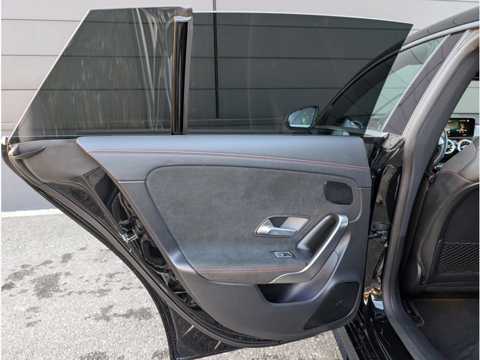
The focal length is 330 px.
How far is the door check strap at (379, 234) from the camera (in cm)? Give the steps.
Edges: (385, 222), (379, 244)
Actual size ≈ 8.0 cm
Size in pixels = √((385 − 379)² + (244 − 222)²) = 23 px
Distance = focal length × actual size / size in pixels = 330 × 8.0 / 23 = 114.8 cm
